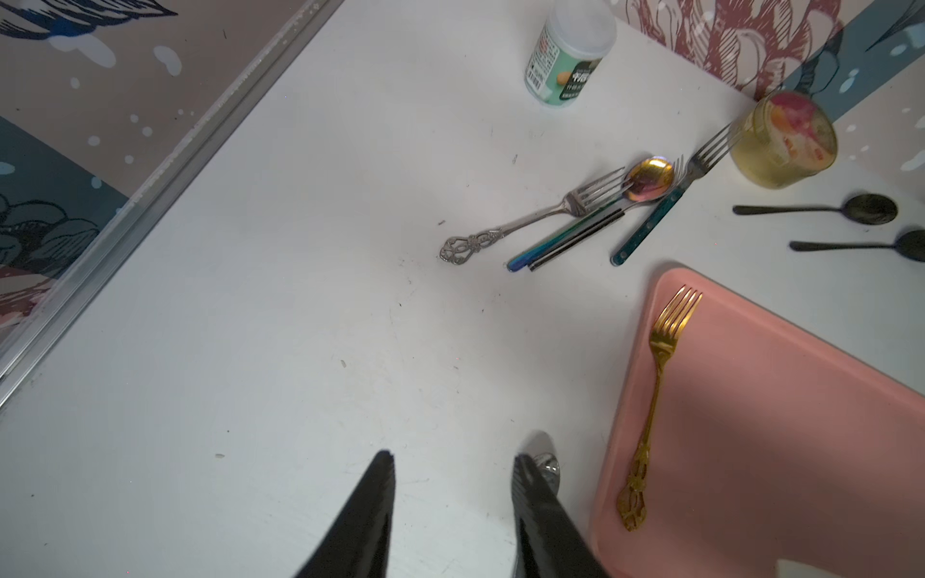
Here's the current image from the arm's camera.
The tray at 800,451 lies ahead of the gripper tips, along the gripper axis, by 5.7 inches.
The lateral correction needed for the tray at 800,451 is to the right.
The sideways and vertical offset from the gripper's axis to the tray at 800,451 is 12.9 inches right and 7.3 inches down.
